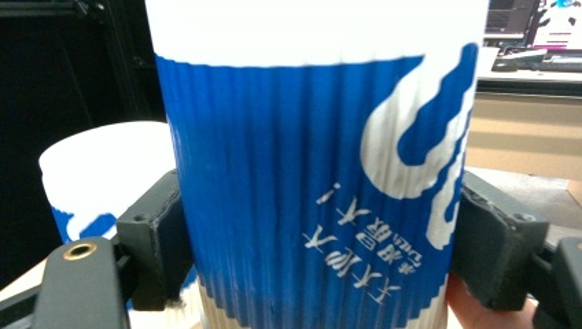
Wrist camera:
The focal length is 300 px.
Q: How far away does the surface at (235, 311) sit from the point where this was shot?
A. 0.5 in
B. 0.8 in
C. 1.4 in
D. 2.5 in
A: D.
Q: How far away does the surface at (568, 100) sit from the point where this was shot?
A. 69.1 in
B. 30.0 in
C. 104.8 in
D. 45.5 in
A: D.
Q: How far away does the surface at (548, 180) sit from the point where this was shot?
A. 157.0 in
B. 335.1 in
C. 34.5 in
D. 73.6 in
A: D.
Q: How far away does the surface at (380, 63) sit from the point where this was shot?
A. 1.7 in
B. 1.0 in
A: A.
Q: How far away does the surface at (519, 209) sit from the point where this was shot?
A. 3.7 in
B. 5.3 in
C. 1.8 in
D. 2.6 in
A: D.
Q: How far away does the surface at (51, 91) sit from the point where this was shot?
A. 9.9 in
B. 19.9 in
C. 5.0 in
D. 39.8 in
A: D.
